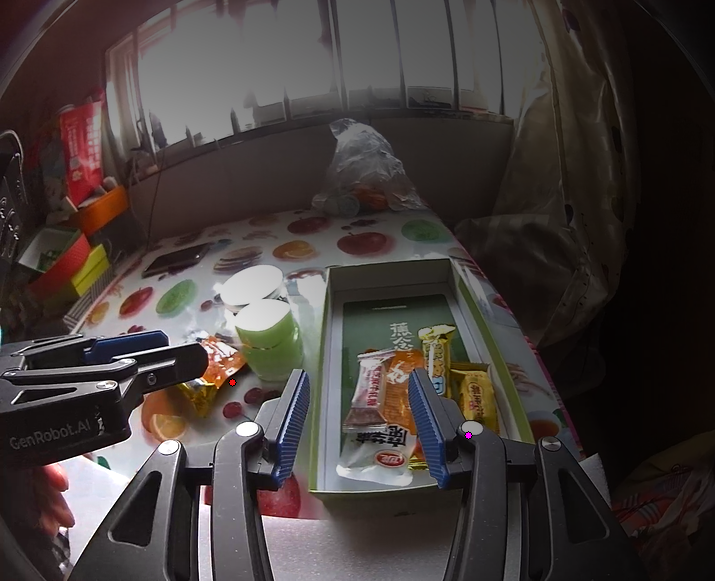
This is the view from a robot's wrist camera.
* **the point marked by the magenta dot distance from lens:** 73 millimeters
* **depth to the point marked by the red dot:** 247 millimeters
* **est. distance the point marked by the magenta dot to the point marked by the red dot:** 238 millimeters
